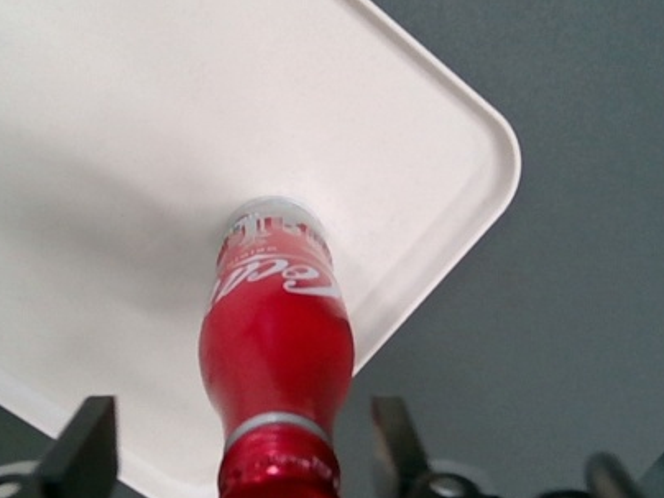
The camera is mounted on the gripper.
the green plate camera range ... Not visible.
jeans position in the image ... Not visible.
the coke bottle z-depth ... 177 mm.
